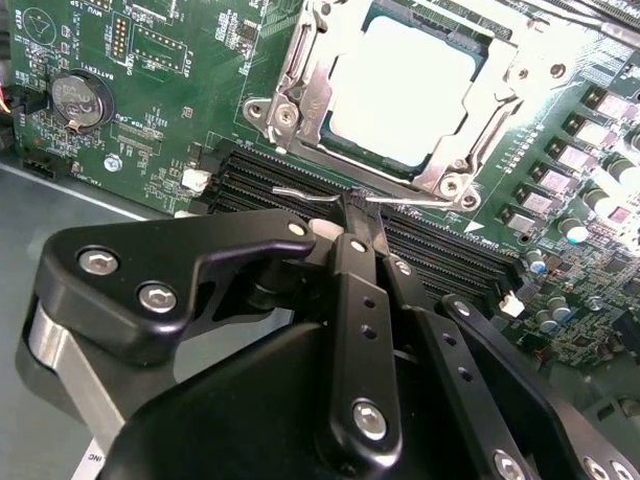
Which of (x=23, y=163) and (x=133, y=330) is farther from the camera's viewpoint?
(x=23, y=163)

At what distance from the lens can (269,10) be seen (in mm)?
142

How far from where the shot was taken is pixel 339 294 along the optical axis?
9.4 centimetres

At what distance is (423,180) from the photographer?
0.16m

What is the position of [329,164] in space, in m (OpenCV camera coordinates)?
(0.004, -0.031, 0.169)

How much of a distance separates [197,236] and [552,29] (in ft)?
0.43

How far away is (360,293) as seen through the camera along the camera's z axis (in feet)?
0.32

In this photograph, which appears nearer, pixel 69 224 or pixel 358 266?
pixel 358 266

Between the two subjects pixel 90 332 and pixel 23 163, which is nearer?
pixel 90 332

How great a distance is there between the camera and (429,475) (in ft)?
0.22

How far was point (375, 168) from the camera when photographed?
166 millimetres

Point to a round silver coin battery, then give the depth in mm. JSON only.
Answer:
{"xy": [75, 97], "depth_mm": 161}

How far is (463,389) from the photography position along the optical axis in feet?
0.26

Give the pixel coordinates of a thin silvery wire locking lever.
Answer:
(303, 193)

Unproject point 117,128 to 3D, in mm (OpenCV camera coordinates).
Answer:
(-85, -47, 173)

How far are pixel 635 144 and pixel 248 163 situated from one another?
0.15 m

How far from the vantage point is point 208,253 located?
0.297 ft

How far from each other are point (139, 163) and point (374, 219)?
106mm

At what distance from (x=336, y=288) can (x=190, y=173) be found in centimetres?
9.1
